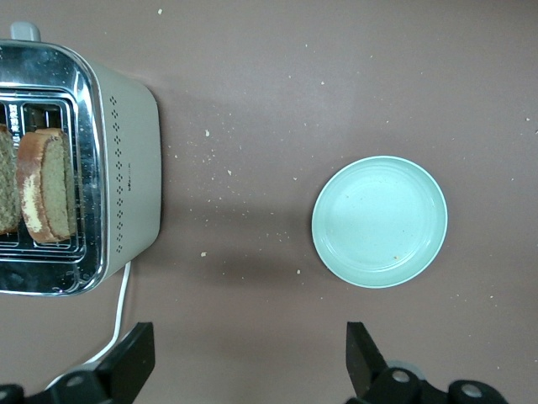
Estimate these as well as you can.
[request] If the toaster were picked up and set down at the mint-green plate at (380, 218), which way would it have moved across the image: left or right?
[reply] Right
[request] which way do i move the gripper sideways to get away from the bread slice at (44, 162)?
[reply] Right
[request] Where is the bread slice vertically in the frame compared to the toaster, up or down?
[reply] Down
[request] Toward the mint-green plate at (380, 218): does the bread slice go closer to the camera or farther from the camera?
[reply] Farther
[request] In this wrist-camera image, is the mint-green plate at (380, 218) closer to the camera than the toaster or farther from it?
[reply] Farther
[request] Measured from the toaster, is the mint-green plate at (380, 218) up or down in the camera frame?
[reply] Down
